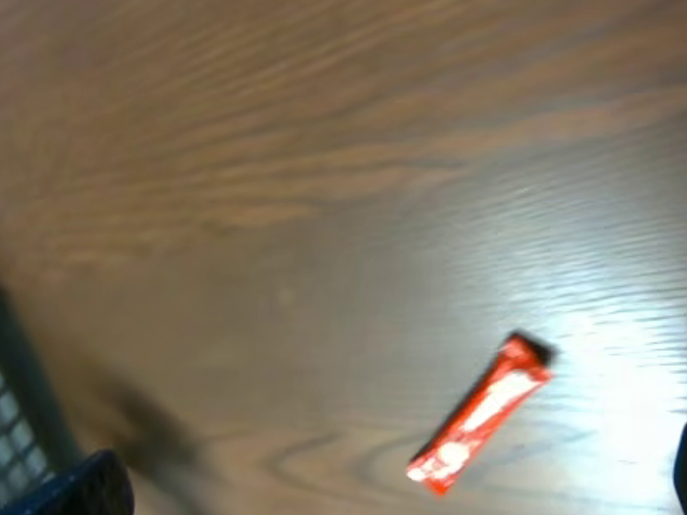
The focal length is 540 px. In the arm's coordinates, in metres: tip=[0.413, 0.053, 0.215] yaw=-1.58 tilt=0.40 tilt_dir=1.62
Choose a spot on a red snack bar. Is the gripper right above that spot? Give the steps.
Red snack bar: at (518, 374)
Spot straight below the gripper: (559, 178)
Offset right in the picture: about -0.007 m
Offset up in the picture: about -0.122 m
Picture right, in the arm's axes = (cos(yaw), sin(yaw)) = (cos(-1.58), sin(-1.58)) = (-0.009, -1.000)
Picture up, in the arm's axes = (-sin(yaw), cos(yaw)) = (1.000, -0.009)
Move = offset right * picture right + offset up * picture up = -0.007 * (-0.009, -1.000) + (-0.122) * (1.000, -0.009) = (-0.122, 0.008) m
Target = tip + move = (0.413, 0.053) + (-0.122, 0.008) = (0.291, 0.061) m
Distance to move = sqrt((-0.122)^2 + 0.008^2) = 0.122 m
Lined up (within 0.02 m)? 0.122 >= 0.02, so no
